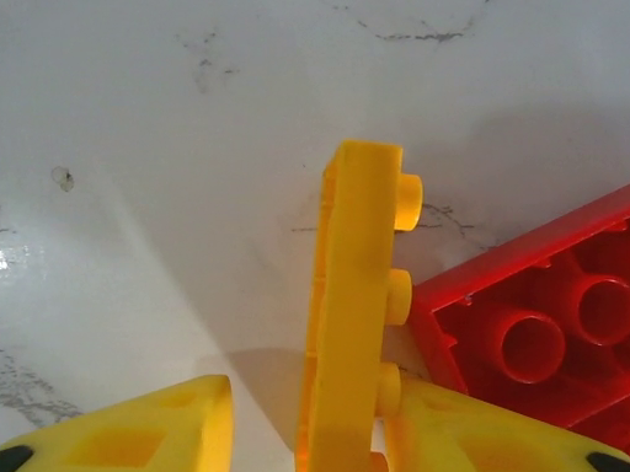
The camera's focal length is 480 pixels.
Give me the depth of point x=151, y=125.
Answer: About 3.9 in from the camera.
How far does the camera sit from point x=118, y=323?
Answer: Its depth is about 3.9 in.
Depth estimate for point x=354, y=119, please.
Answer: I'd say 4.1 in.
